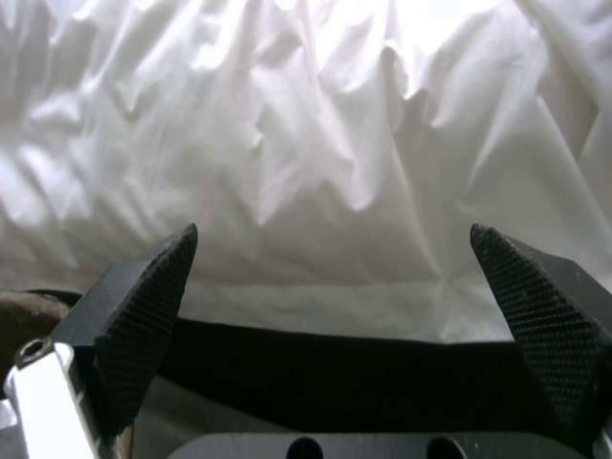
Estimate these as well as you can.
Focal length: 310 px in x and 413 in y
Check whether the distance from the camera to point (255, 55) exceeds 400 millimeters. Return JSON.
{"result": false}
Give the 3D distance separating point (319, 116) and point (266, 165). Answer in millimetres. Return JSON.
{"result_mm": 40}
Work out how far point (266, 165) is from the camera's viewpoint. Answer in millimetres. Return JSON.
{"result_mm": 196}
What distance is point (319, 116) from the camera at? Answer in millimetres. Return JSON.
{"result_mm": 192}
